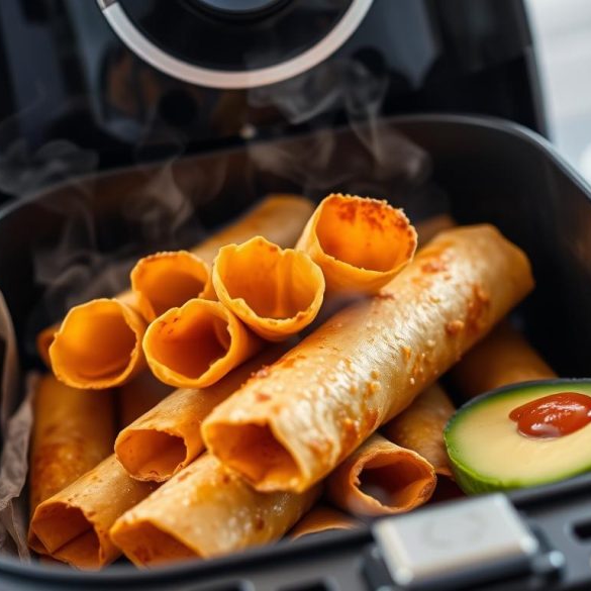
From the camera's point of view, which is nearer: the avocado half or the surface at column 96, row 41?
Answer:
avocado half
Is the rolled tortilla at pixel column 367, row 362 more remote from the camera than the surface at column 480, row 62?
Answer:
No
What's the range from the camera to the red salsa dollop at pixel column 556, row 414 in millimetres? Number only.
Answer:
559
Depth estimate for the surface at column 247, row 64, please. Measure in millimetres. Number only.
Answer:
700
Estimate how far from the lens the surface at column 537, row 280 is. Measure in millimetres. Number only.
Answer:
702
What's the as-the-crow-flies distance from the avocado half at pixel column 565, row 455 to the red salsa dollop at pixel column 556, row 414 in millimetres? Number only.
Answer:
32
